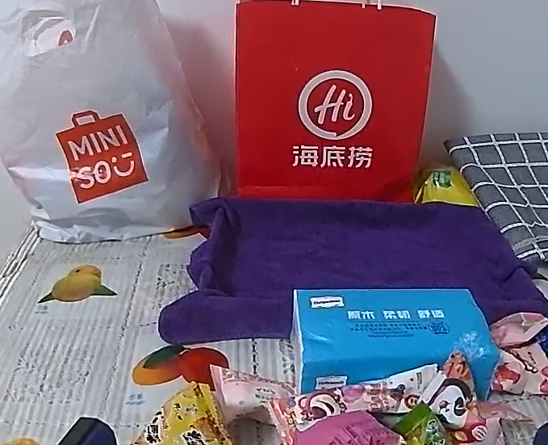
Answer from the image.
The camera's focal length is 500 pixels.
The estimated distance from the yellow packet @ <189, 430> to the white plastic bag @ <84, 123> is 359 mm.
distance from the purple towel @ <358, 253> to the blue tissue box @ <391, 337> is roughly 218 mm
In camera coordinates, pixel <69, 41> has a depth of 445 mm.
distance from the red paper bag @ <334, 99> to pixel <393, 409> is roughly 355 mm
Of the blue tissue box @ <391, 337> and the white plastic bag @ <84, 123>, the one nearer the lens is the blue tissue box.
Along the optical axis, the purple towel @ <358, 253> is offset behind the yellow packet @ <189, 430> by 261 mm.
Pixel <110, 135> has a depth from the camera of 525 mm.
